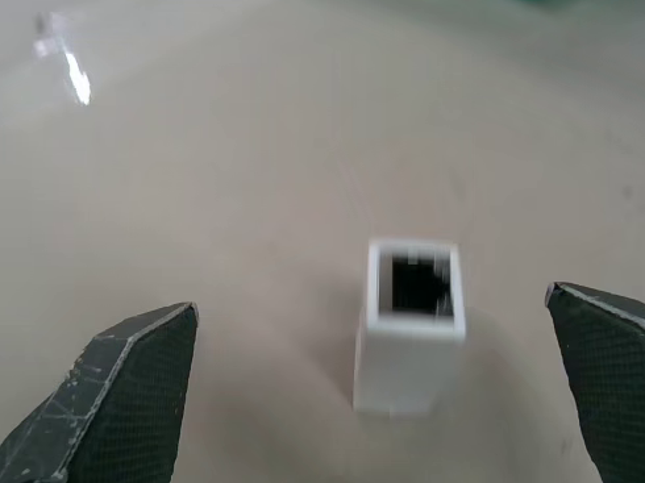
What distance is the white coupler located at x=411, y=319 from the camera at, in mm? 87mm
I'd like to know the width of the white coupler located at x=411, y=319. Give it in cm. 1.7cm
